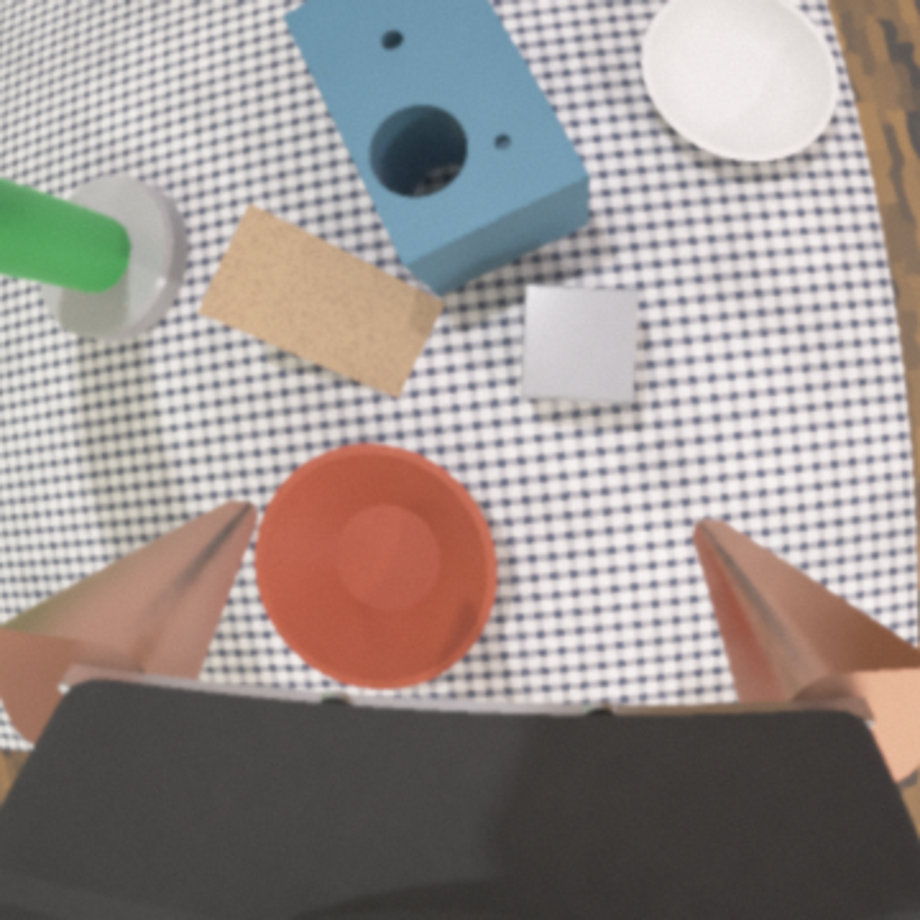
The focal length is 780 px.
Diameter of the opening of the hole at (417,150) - 4 centimetres
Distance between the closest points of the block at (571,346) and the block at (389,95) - 2 centimetres
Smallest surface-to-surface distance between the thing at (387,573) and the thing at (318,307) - 3 centimetres
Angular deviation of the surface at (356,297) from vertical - 47 deg
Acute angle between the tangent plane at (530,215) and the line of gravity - 1 deg
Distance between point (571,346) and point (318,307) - 11 centimetres
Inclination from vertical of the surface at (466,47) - 90 deg
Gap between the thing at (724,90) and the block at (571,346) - 8 centimetres
